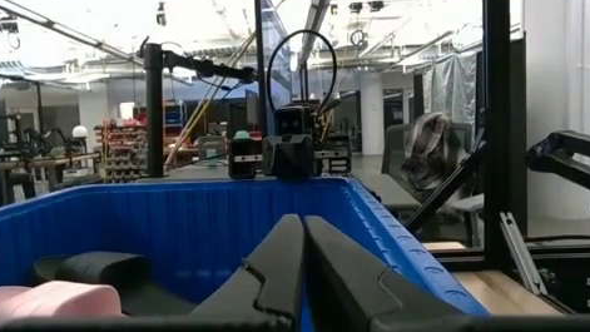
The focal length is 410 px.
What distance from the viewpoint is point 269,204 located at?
0.589m

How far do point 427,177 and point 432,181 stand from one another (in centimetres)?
3.5

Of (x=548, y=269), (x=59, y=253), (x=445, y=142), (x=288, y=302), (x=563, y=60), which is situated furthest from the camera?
(x=563, y=60)

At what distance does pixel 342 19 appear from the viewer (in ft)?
16.036

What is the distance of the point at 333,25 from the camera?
491.2cm

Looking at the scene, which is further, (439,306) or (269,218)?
(269,218)

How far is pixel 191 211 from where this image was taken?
0.608 metres

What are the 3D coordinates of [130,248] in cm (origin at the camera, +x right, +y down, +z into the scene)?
(-25.9, 13.1, 62.3)

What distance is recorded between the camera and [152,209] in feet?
2.010

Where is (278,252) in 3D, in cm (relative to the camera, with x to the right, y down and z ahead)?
(-0.3, 1.7, 8.1)

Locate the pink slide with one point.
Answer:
(38, 310)

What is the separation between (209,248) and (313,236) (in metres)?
0.548

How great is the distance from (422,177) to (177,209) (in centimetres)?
167.9

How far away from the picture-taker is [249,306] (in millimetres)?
61

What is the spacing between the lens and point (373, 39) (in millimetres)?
4931

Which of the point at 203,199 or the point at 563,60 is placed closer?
the point at 203,199

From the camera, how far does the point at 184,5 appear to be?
478.6cm

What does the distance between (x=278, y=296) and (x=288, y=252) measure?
1.8cm
